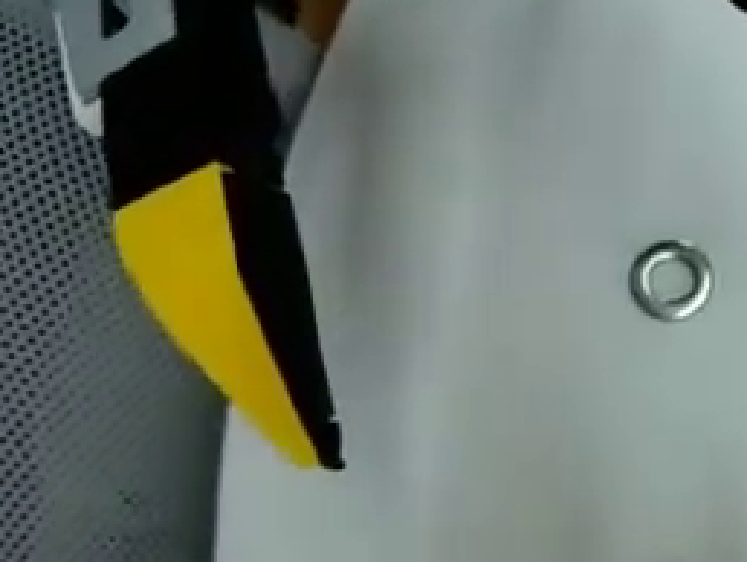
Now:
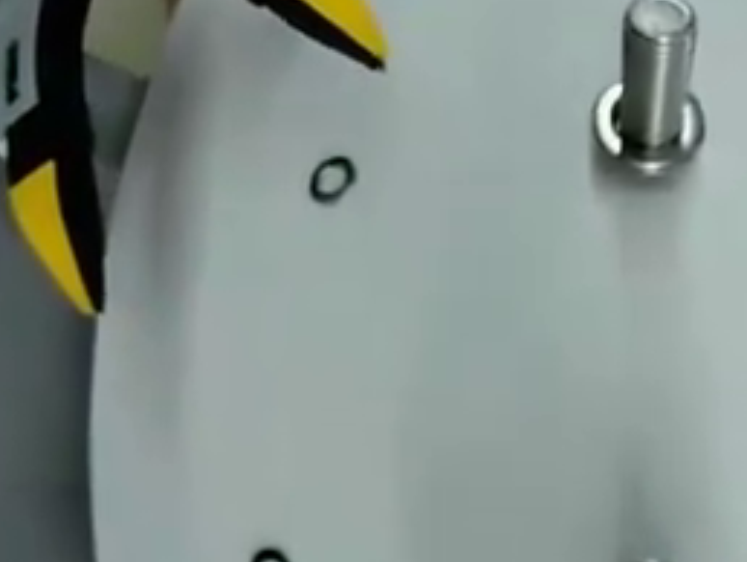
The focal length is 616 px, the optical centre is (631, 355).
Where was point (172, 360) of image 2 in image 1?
[369, 503]
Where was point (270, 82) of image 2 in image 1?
[542, 90]
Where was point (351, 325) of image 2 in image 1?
[704, 518]
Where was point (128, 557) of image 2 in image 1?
out of view
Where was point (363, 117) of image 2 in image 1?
[711, 182]
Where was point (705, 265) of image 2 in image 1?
out of view
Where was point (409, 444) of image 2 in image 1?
out of view
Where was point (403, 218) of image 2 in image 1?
out of view
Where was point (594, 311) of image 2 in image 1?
out of view
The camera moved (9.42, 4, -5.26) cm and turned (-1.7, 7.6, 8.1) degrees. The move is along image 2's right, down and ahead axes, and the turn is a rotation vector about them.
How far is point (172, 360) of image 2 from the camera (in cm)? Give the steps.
Same point in image 1: (369, 503)
Lens distortion: too large to triangulate
Depth: about 18.2 cm
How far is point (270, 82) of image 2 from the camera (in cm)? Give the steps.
Same point in image 1: (542, 90)
Lens distortion: too large to triangulate
Depth: about 20.7 cm
